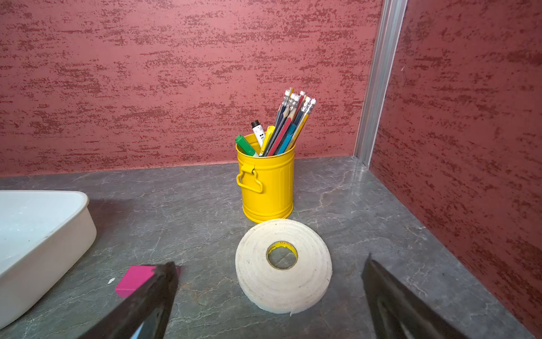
The remaining forward travel before the fingers are even with the tape roll at column 283, row 291 is 70mm.
To grasp the tape roll at column 283, row 291, the jaws have to slide right.
In the tool frame, the up-or-down offset from the tool line to the tape roll at column 283, row 291 is 124mm down.
